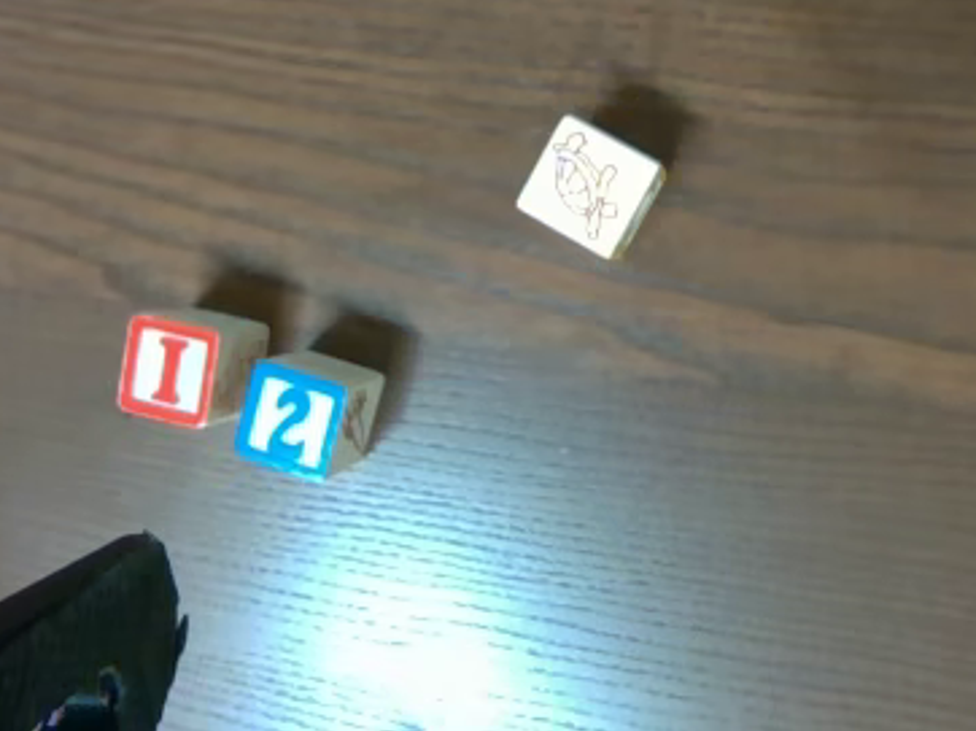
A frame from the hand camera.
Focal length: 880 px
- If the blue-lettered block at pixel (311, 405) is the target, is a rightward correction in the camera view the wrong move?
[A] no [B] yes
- B
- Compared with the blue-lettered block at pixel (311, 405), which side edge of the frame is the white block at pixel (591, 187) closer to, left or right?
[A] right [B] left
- A
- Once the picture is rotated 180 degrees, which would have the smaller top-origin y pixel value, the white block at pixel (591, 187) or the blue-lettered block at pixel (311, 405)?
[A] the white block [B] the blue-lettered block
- B
